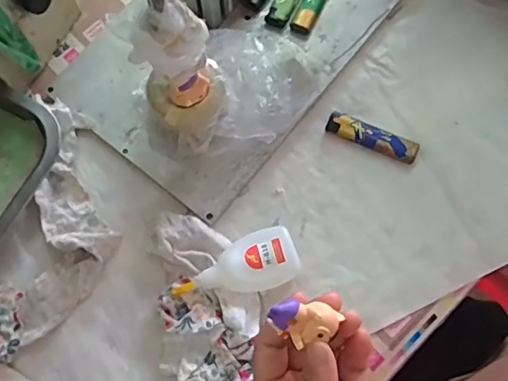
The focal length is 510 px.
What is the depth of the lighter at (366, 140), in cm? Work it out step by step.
Edge pixels: (328, 120), (416, 155)
Actual size ≈ 8.3 cm
Size in the image = √((416 − 328)² + (155 − 120)²) = 95 px
Distance = focal length × actual size ÷ size in the image = 510 × 8.3 ÷ 95 = 44.6 cm
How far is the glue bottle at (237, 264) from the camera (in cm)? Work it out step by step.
Edge pixels: (172, 294), (295, 248)
Actual size ≈ 10.6 cm
Size in the image = √((295 − 172)² + (294 − 248)²) = 131 px
Distance = focal length × actual size ÷ size in the image = 510 × 10.6 ÷ 131 = 41.3 cm
